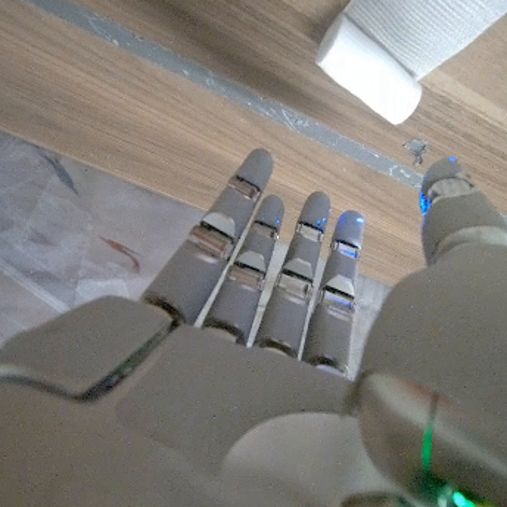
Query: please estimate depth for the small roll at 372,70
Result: I'd estimate 15.8 centimetres.
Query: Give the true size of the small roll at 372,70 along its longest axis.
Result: Around 5.4 centimetres long.
